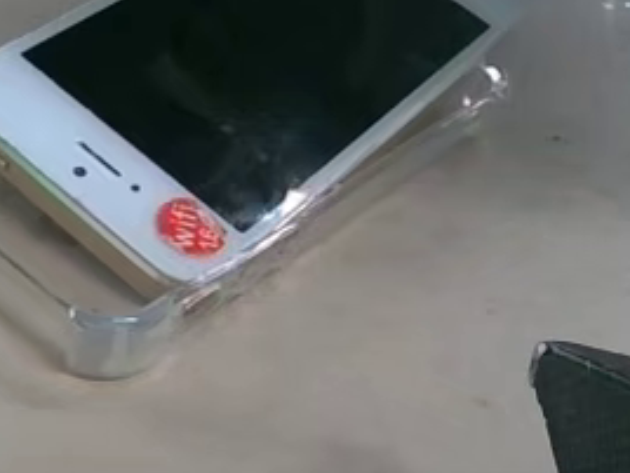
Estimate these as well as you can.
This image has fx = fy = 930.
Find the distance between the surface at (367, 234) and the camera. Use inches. 6.6 in
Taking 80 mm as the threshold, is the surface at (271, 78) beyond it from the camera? yes
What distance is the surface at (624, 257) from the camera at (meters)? 0.182 m
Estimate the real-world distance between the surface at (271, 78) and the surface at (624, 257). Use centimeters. 7.3 cm
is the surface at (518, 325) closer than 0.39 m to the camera yes
